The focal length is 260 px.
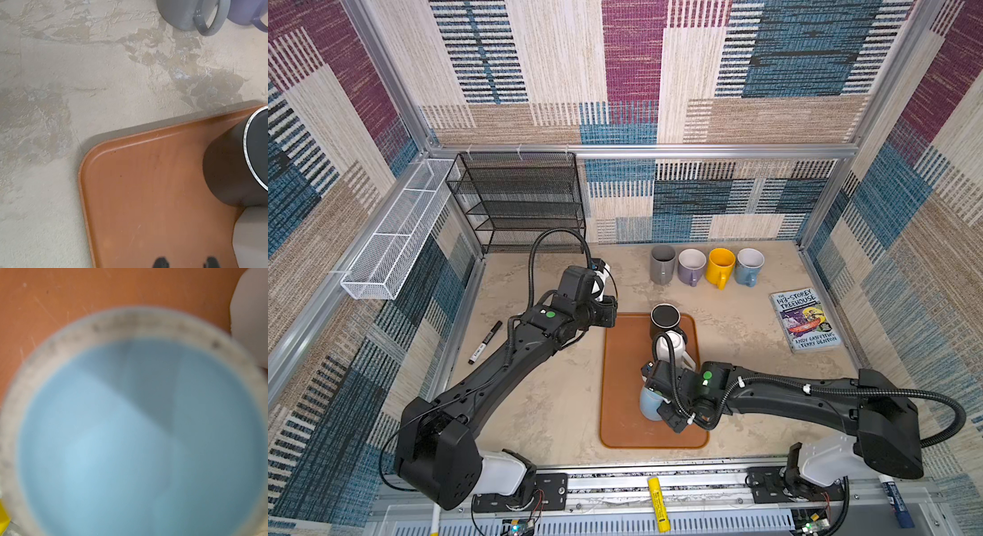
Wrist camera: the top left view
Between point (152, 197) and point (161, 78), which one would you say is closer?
point (152, 197)

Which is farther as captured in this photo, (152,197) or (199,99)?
(199,99)

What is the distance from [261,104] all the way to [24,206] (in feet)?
0.976

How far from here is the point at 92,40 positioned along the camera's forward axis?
1.094ft

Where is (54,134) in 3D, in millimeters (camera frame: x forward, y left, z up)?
(299, 79, 0)

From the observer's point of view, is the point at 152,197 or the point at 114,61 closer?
the point at 152,197

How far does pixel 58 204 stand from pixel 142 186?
0.081 meters

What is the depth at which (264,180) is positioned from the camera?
204mm

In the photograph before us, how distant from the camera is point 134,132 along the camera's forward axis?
30.8 centimetres

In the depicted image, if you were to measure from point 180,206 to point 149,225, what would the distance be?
0.037 meters

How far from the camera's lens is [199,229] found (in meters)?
0.284

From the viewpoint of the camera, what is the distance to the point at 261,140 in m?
0.214

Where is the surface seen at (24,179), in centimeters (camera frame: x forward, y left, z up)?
(28.5, 10.1, -4.0)

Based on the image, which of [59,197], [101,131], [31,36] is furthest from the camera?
[31,36]

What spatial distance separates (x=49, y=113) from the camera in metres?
0.305

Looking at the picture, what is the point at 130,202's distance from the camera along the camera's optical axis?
28.5 cm

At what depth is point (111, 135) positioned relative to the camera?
0.305 metres

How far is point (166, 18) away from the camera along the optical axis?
347 mm

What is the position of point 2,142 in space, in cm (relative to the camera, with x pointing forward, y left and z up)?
(29.3, 12.4, -0.7)

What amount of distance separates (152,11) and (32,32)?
14.8cm

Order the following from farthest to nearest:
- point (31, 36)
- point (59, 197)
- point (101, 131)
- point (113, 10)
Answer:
1. point (113, 10)
2. point (31, 36)
3. point (101, 131)
4. point (59, 197)

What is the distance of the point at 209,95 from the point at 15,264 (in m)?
0.260

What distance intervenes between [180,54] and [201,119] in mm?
92
